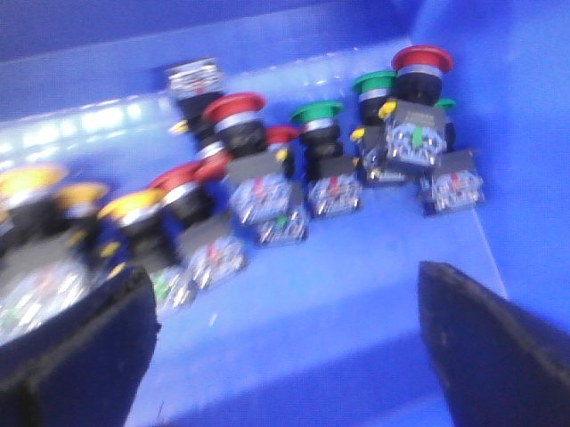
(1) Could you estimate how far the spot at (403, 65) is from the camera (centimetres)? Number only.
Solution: 28.6
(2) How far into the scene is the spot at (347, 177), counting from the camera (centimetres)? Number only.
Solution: 29.0
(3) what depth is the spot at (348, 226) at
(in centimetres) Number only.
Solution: 31.0
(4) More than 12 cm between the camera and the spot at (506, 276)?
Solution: Yes.
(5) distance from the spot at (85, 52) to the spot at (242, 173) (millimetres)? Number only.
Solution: 154
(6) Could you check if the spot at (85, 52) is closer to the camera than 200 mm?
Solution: No.
